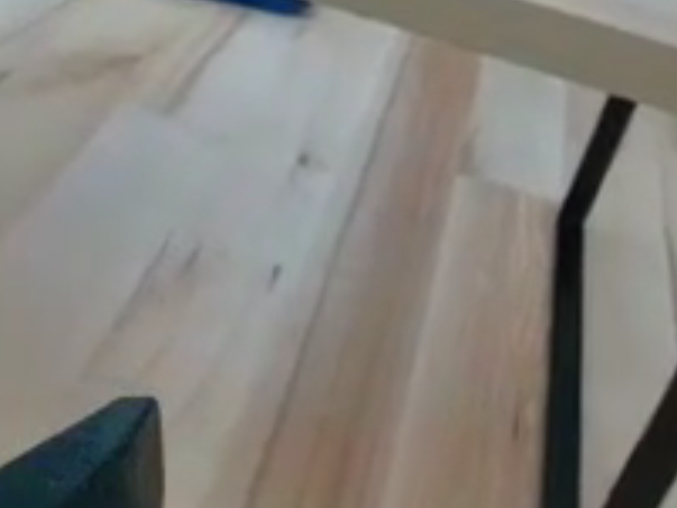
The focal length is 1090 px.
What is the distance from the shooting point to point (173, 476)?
0.901 feet

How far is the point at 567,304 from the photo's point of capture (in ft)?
1.239

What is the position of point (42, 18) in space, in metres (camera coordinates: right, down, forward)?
(-0.125, -0.099, 0.459)

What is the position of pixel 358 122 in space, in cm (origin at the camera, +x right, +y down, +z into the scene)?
(0.8, -5.5, 45.5)

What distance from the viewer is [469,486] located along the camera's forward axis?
0.978 ft

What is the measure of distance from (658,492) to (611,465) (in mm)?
82

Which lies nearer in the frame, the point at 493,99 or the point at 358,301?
the point at 358,301

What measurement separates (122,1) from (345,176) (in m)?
0.151

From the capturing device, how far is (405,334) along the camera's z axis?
346 millimetres

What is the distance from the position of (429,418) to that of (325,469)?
0.135 feet

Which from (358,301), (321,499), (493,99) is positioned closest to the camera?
(321,499)

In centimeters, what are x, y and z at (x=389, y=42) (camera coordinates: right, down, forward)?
(2.5, -10.3, 53.1)

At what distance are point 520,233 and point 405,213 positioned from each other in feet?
0.150

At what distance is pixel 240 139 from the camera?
1.377ft

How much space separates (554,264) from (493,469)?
119mm

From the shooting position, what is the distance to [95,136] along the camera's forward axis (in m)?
0.393

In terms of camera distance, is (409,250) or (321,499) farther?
(409,250)

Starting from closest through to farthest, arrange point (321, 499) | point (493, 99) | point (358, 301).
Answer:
point (321, 499) → point (358, 301) → point (493, 99)

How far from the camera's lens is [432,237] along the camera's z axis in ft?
1.303

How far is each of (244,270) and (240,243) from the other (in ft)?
0.048

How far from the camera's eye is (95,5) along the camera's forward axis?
0.481 meters

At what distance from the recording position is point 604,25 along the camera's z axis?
0.603 ft
